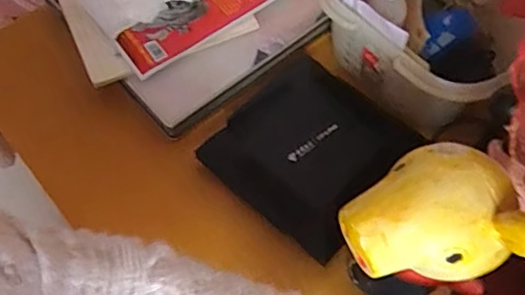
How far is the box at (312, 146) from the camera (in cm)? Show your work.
Edge pixels: (207, 139), (341, 246)
Physical span ~ 17.5 cm
Apparent span = sqrt((341 - 207)**2 + (246 - 139)**2) = 171 px
Focal length ~ 560 px
Depth = focal length * physical span / apparent span = 560 * 17.5 / 171 = 57.3 cm
